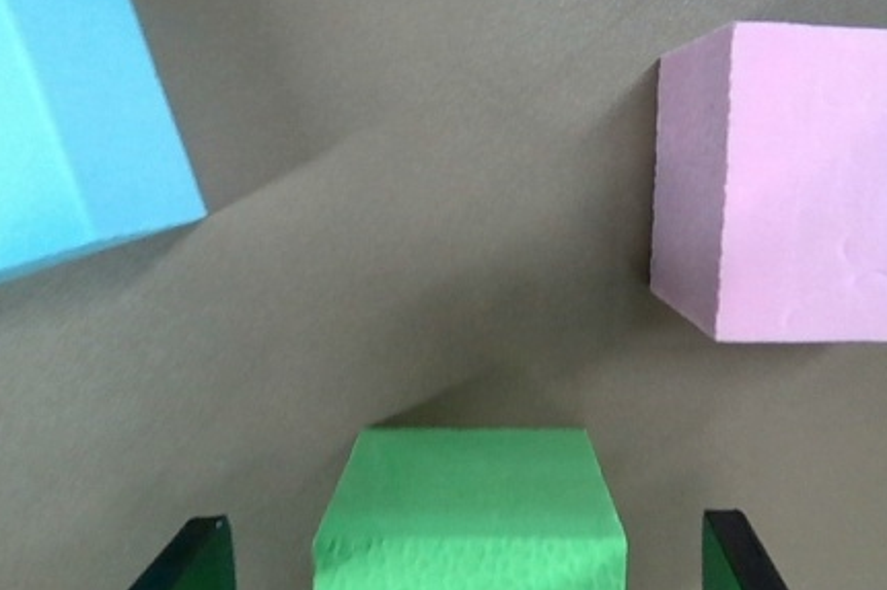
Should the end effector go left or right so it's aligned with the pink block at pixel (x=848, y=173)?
Right
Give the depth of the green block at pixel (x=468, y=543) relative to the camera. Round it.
15 centimeters
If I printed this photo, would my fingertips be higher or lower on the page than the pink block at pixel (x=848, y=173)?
Lower
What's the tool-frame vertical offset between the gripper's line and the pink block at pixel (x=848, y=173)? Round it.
Up: 7 centimeters
